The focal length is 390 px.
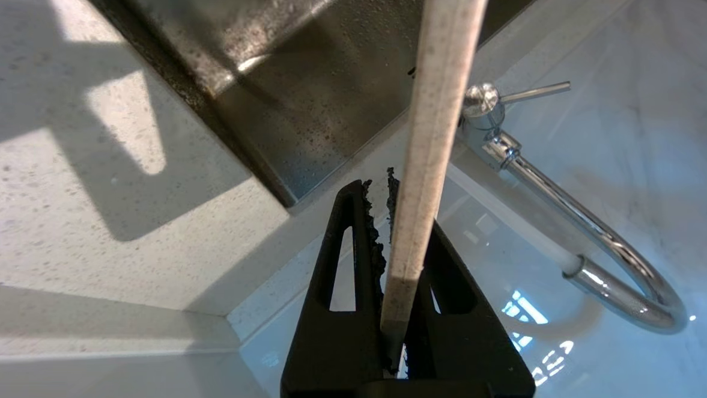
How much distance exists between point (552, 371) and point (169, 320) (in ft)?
1.582

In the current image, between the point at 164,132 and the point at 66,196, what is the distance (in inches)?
2.65

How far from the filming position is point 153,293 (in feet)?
1.185

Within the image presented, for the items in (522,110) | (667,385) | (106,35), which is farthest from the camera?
(522,110)

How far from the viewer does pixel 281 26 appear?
50.5 cm

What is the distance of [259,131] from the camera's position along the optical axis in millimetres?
488

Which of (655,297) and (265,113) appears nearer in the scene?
(655,297)

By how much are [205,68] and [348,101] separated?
0.587 ft

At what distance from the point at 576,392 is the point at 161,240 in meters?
0.531

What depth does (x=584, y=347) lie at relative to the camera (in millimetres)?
517

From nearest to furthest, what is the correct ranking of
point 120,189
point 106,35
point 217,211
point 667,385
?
point 106,35
point 120,189
point 217,211
point 667,385

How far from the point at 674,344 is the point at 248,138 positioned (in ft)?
1.990

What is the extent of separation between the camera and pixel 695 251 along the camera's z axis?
54.1 cm

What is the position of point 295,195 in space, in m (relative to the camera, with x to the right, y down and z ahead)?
(-0.070, -0.004, 0.465)

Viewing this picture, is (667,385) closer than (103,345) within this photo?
No

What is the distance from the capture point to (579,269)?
36.5 centimetres

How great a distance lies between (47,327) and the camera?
0.256 meters

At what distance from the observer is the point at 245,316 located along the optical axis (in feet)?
1.732

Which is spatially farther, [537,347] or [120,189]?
[537,347]

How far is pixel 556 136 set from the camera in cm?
60.8

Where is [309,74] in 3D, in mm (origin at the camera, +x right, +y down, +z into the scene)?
(-57, -161, 506)

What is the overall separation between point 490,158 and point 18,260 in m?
0.498

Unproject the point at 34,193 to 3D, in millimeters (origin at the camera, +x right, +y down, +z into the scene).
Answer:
(-177, -3, 208)
